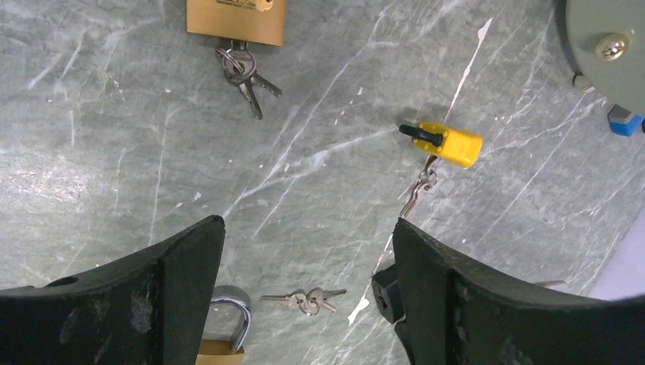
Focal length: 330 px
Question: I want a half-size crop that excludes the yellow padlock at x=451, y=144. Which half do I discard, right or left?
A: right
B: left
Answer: A

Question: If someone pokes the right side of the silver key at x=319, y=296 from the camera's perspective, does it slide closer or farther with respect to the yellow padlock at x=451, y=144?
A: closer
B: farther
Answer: B

